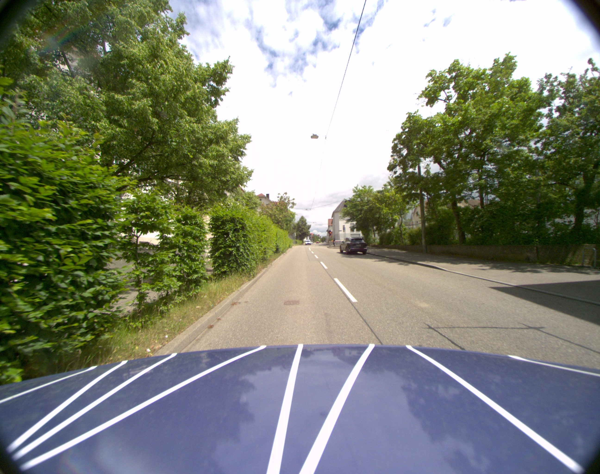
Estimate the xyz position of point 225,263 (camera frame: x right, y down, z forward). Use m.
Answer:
(-2.63, 0.84, 7.32)

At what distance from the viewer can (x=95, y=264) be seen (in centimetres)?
224

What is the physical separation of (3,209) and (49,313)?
0.87 m

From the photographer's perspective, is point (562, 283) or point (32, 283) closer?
point (32, 283)

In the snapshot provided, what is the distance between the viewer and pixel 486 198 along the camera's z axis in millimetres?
12760

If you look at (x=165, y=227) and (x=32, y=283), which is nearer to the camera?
(x=32, y=283)

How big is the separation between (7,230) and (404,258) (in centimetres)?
1545

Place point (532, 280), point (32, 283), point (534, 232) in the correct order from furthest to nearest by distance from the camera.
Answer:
point (534, 232) → point (532, 280) → point (32, 283)

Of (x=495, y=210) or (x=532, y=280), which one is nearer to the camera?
(x=532, y=280)

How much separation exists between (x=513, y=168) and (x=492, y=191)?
1593 millimetres

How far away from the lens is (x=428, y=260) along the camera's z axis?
41.9 ft

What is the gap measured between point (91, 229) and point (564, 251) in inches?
607

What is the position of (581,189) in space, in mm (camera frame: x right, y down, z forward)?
(12710, -2251, 9561)

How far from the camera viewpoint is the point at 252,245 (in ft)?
25.4

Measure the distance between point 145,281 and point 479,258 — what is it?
1556cm

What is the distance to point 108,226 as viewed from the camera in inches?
94.3

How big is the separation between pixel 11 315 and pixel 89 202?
1144 mm

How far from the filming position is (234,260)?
275 inches

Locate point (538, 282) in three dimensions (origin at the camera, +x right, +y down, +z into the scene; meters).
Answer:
(7.45, 1.34, 6.60)

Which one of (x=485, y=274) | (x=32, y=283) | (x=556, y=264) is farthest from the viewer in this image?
(x=556, y=264)

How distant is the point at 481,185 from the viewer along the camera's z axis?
11.6 metres

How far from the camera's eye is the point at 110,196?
2346 millimetres

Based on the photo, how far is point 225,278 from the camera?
6.87 meters
